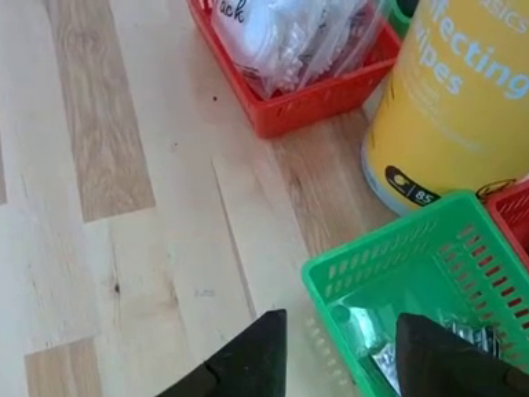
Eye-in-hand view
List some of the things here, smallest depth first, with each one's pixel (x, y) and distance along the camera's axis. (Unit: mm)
- red plastic basket: [273, 117], 288 mm
- clear plastic bag: [280, 46], 293 mm
- green plastic basket: [398, 19], 308 mm

